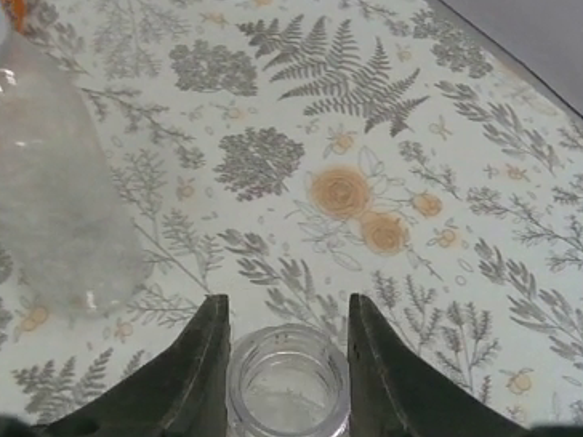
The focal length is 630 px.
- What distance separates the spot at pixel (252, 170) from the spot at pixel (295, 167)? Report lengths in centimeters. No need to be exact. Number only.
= 3
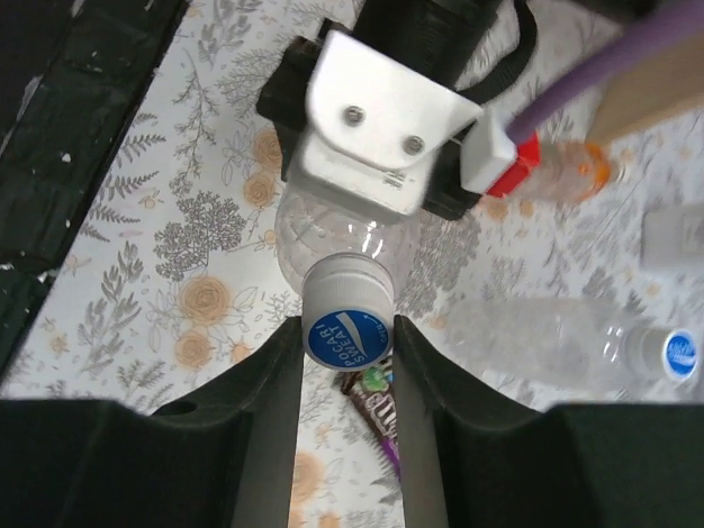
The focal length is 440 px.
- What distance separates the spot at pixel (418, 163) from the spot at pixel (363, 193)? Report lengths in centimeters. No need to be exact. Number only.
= 2
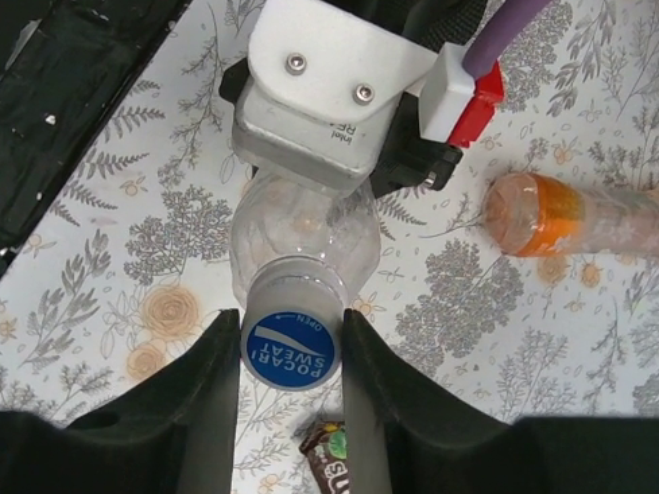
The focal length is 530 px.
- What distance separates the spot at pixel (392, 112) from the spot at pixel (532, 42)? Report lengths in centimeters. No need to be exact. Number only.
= 34
